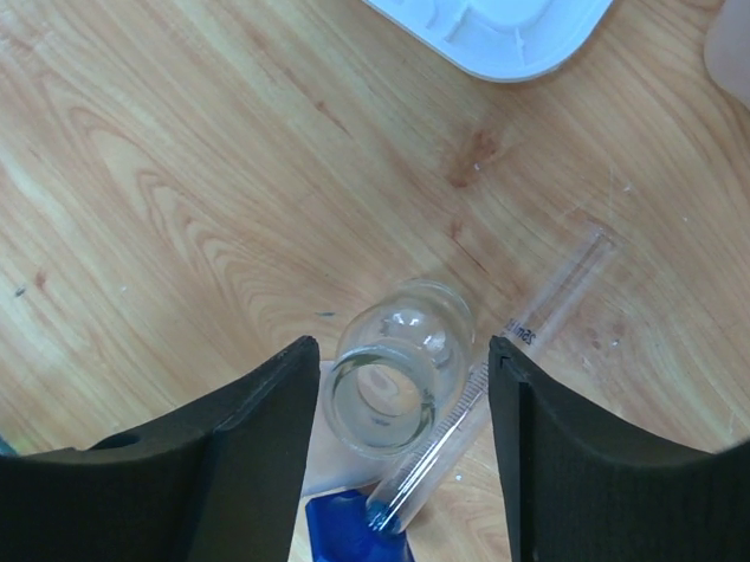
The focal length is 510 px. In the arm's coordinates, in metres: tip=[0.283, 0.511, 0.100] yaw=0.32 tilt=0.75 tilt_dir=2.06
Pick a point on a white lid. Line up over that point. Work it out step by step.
White lid: pixel (506, 40)
Spot straight below the gripper: (403, 347)
Offset right in the image ≈ 0.028 m
Offset up in the image ≈ 0.103 m
Image right, in the arm's axes = (cos(yaw), sin(yaw)) = (cos(0.32), sin(0.32)) = (0.949, 0.315)
Image up, in the arm's axes = (-sin(yaw), cos(yaw)) = (-0.315, 0.949)
Move = offset right · image right + offset up · image up = 0.028 · (0.949, 0.315) + 0.103 · (-0.315, 0.949) = (-0.006, 0.107) m
Target = tip + move = (0.283, 0.511) + (-0.006, 0.107) = (0.277, 0.618) m
Length of the move = √((-0.006)² + 0.107²) = 0.107 m
Lined up before the move (within 0.02 m)? 0.107 ≥ 0.02, so no
